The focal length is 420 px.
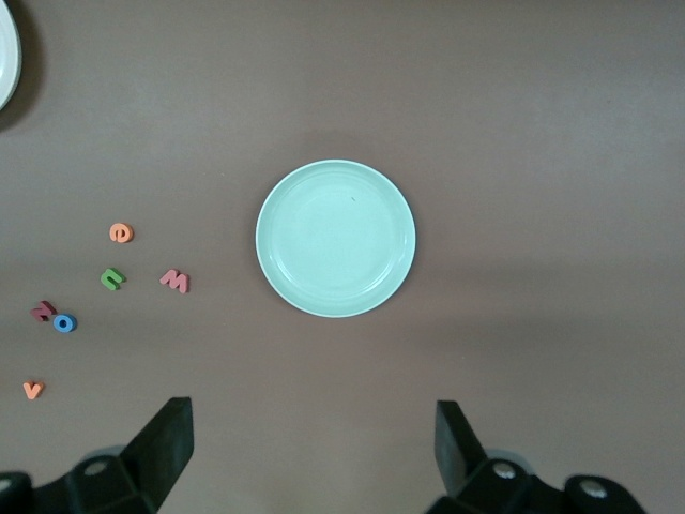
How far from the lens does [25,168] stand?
0.521 m

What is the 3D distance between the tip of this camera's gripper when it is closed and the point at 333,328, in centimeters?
40.0

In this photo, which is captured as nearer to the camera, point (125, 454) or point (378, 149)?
point (125, 454)

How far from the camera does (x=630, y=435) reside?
0.594 m

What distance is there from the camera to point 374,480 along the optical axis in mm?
610

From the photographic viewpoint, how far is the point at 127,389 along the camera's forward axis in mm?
582

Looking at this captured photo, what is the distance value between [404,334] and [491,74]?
0.348 m

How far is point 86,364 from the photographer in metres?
0.575

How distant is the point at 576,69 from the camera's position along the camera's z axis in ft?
1.640

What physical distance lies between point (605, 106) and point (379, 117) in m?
0.280

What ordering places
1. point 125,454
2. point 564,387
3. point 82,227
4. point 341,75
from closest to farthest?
point 125,454, point 341,75, point 82,227, point 564,387

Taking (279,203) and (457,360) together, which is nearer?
(279,203)

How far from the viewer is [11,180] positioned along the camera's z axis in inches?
20.64

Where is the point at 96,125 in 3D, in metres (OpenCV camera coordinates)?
(-0.309, -0.166, 0.511)

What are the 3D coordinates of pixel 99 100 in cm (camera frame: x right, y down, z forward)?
(-30.3, -19.5, 50.5)

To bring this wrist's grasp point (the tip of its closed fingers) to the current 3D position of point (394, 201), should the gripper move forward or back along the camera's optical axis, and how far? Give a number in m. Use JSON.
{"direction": "forward", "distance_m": 0.350}

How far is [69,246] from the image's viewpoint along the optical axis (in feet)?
1.775

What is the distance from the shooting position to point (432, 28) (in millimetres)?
491

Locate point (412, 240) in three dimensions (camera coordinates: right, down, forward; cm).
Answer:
(8.4, -2.3, 51.7)

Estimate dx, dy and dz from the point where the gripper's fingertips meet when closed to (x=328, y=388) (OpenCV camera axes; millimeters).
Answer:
(-13, 122, 417)

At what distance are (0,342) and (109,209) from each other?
25.2cm

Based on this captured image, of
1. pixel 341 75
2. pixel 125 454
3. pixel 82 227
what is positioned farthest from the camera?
pixel 82 227

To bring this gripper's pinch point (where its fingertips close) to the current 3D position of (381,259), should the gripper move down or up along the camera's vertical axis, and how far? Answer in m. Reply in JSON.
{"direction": "up", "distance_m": 0.058}

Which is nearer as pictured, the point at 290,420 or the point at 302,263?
the point at 302,263

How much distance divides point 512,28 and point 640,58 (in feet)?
0.532

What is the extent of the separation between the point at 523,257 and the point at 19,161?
2.165 ft

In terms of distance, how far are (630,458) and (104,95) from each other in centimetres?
87.4
